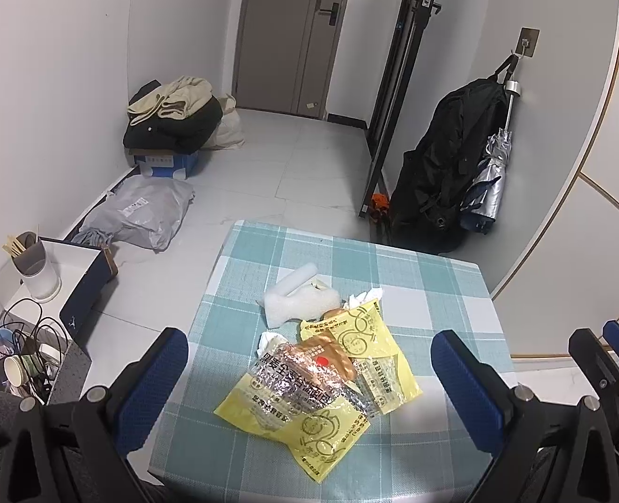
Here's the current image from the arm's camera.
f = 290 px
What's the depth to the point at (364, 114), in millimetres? 1961 mm
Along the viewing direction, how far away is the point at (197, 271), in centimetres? 77 cm
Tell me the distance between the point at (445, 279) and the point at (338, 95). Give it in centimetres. 193 cm
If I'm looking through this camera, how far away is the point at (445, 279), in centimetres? 38 cm
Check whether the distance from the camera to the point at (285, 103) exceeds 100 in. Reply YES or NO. NO
